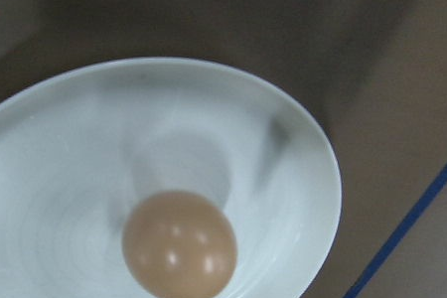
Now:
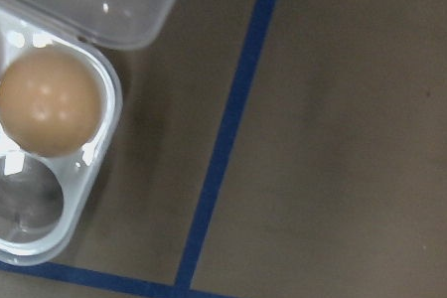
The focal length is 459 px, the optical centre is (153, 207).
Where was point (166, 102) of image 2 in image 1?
out of view
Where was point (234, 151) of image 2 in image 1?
out of view
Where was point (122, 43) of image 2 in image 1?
out of view
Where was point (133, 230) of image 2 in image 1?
out of view
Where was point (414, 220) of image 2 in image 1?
out of view
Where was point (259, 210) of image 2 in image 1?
out of view
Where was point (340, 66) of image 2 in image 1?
out of view
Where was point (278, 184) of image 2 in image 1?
out of view
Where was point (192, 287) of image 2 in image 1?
out of view
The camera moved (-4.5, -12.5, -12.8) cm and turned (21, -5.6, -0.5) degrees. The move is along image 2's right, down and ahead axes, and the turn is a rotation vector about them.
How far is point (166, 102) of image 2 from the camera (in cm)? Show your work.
Same point in image 1: out of view, so can't triangulate
Depth by eye ~ 23.4 cm
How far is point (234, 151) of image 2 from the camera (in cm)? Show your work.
Same point in image 1: out of view, so can't triangulate
Depth by eye ~ 24.7 cm
